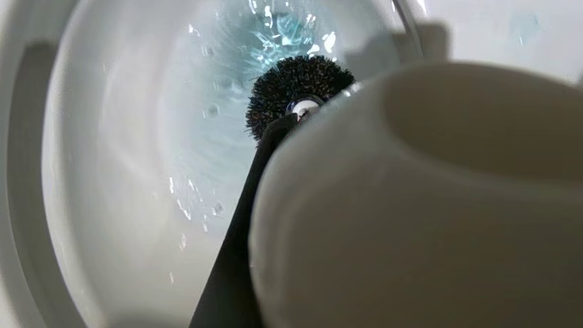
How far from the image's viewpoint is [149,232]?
0.425m

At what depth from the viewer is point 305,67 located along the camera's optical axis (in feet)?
0.911

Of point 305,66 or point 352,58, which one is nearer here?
point 305,66

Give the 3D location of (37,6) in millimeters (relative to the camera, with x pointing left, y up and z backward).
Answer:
(164, 102, -293)

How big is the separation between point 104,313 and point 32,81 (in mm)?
201

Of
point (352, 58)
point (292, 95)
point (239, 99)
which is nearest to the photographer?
point (292, 95)

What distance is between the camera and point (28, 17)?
0.291 metres

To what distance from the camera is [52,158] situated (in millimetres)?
359

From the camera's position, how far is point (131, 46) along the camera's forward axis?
1.255 ft

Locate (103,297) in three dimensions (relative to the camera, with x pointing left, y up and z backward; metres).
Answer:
(0.162, -0.115, -0.396)

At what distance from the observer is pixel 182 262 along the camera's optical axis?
1.409ft

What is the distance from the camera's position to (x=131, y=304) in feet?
1.335

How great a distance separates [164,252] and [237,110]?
0.149m

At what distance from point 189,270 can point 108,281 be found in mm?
70

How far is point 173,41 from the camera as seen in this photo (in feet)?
1.326

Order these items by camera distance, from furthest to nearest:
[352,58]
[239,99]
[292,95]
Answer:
[239,99], [352,58], [292,95]

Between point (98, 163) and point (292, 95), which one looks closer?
point (292, 95)

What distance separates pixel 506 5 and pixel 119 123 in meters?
0.313

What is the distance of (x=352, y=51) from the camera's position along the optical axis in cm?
37.6

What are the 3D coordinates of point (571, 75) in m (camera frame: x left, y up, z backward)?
(-0.143, 0.045, -0.236)

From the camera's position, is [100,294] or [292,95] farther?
[100,294]

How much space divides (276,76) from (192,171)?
18.7 cm

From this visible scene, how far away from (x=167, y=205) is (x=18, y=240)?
0.426 ft
